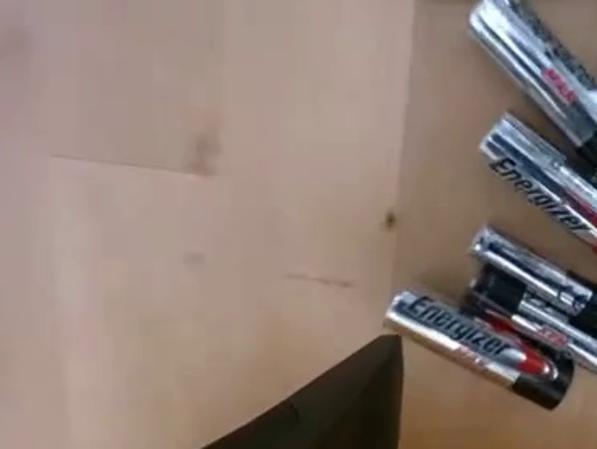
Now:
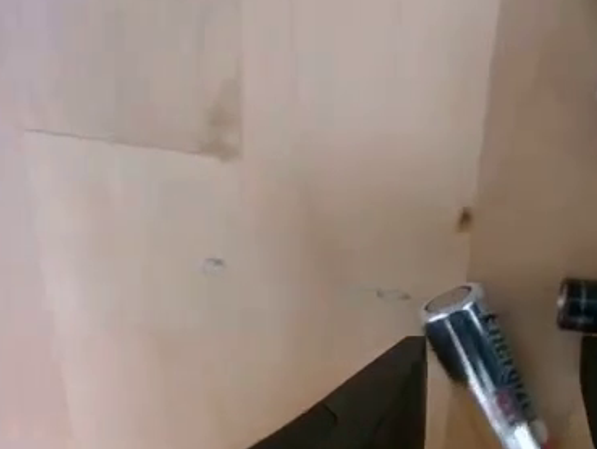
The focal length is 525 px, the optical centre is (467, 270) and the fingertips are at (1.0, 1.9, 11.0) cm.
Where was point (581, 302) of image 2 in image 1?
[489, 285]
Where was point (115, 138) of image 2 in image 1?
[119, 161]
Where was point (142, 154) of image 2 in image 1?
[141, 173]
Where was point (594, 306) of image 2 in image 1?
[498, 287]
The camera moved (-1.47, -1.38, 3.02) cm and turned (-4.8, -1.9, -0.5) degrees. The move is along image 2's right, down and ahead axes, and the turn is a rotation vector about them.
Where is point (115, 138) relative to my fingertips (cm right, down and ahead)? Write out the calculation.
Match in image 1: (119, 161)
Lens distortion: small
Corrected for the turn = (119, 161) rotated by (4.8, 1.9, 0.5) degrees = (138, 114)
Shift in y = 114 - 138 = -24 px
Pixels from centre = 114 - 270 = -156 px
Depth = (focal length * move down - pixels from centre * move ahead) / shift = (525 * (-1.38) - (-156) * 3.02) / (-24) = (-724.5 - (-471.12)) / (-24) = -253.38 / (-24) = 10.6 cm
Right of the camera = (x - centre x) * depth / focal length = (115 - 467) * 10.6 / 525 = -7.1 cm
Down from the camera = (y - centre y) * depth / focal length = (138 - 270) * 10.6 / 525 = -2.7 cm
From the fingertips = (right, down, depth) - fingertips = (-7.1, -2.7, 10.6) - (1.0, 1.9, 11.0) = (-8.1, -4.6, -0.4) cm
Between the fingers? no
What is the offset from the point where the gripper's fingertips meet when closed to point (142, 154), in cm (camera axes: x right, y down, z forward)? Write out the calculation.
Match in image 1: (141, 173)
Lens distortion: small
Corrected for the turn = (141, 173) rotated by (4.8, 1.9, 0.5) degrees = (160, 126)
Shift in y = 126 - 154 = -28 px
Pixels from centre = 126 - 270 = -144 px
Depth = (focal length * move down - pixels from centre * move ahead) / shift = (525 * (-1.38) - (-144) * 3.02) / (-28) = (-724.5 - (-434.88)) / (-28) = -289.62 / (-28) = 10.3 cm
Right of the camera = (x - centre x) * depth / focal length = (142 - 467) * 10.3 / 525 = -6.4 cm
Down from the camera = (y - centre y) * depth / focal length = (154 - 270) * 10.3 / 525 = -2.3 cm
From the fingertips = (right, down, depth) - fingertips = (-6.4, -2.3, 10.3) - (1.0, 1.9, 11.0) = (-7.4, -4.2, -0.7) cm
Between the fingers? no
